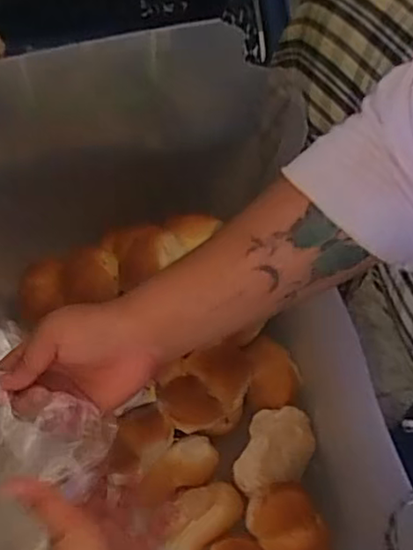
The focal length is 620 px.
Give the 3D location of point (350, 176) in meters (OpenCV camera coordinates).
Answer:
(0.078, -0.053, 0.370)

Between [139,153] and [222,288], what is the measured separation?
0.305 m

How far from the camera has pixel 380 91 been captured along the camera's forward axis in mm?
385

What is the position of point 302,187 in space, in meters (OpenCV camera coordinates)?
(0.054, -0.048, 0.380)

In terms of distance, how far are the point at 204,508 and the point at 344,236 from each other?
0.323m

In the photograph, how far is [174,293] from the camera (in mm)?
385

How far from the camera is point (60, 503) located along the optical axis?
0.341 meters

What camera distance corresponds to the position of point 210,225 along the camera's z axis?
24.60 inches

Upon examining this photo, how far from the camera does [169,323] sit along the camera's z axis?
0.385 m

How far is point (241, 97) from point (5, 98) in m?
0.216

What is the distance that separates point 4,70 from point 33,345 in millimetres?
259

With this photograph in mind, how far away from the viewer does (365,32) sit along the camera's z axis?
51.9 cm

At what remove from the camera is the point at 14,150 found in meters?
0.604

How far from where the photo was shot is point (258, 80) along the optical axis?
593mm

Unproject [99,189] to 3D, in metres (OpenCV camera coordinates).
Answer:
(-0.118, -0.089, 0.675)

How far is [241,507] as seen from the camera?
57.5 cm

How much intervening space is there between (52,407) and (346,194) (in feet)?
0.722

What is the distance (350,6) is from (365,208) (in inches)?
9.29
